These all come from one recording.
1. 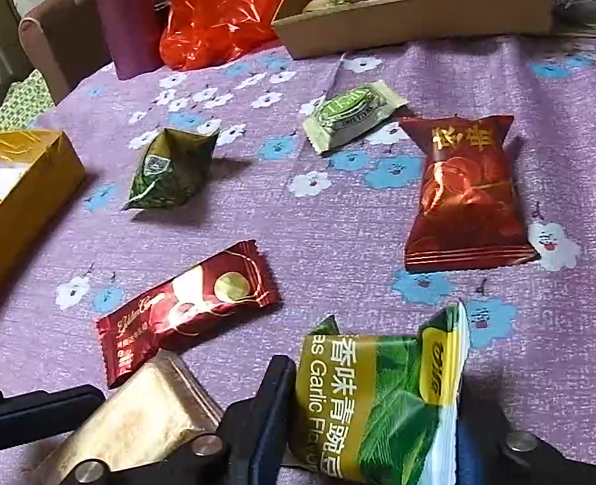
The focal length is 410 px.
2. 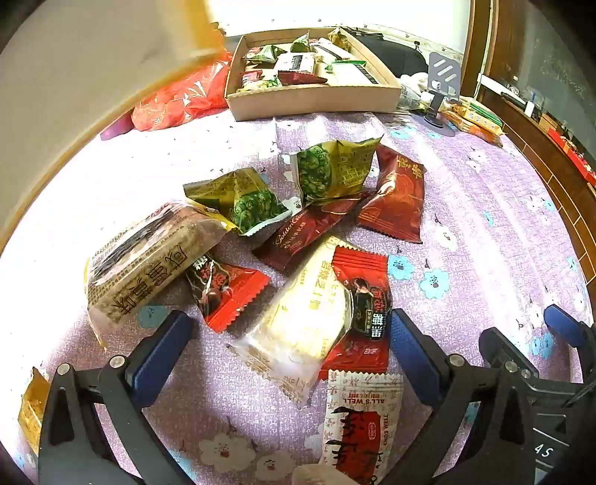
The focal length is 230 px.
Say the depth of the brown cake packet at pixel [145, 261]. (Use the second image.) The brown cake packet at pixel [145, 261] sits about 91 mm away.
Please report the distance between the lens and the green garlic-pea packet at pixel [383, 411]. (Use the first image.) Close to 90 mm.
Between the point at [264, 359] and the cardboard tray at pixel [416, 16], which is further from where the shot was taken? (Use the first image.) The cardboard tray at pixel [416, 16] is further.
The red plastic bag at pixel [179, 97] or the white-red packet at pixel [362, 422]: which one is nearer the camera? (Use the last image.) The white-red packet, I think.
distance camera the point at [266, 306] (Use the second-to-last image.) Maybe 159 mm.
